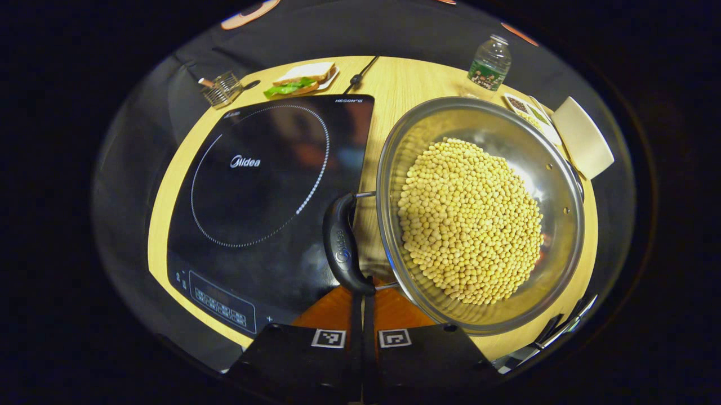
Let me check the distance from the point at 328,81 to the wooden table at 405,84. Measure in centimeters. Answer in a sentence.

Going straight from the point at 328,81 to the wooden table at 405,84 covers 14 centimetres.

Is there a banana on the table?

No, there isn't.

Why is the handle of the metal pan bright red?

The pan's handle is not red; it is black.

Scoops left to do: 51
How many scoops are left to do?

51 scoops

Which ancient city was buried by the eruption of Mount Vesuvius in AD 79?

The Roman city of Pompeii was buried by that eruption.

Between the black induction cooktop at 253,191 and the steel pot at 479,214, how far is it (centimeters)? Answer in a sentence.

The distance from the steel pot at 479,214 to the black induction cooktop at 253,191 is 23 centimetres.

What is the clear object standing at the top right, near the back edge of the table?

A bottle

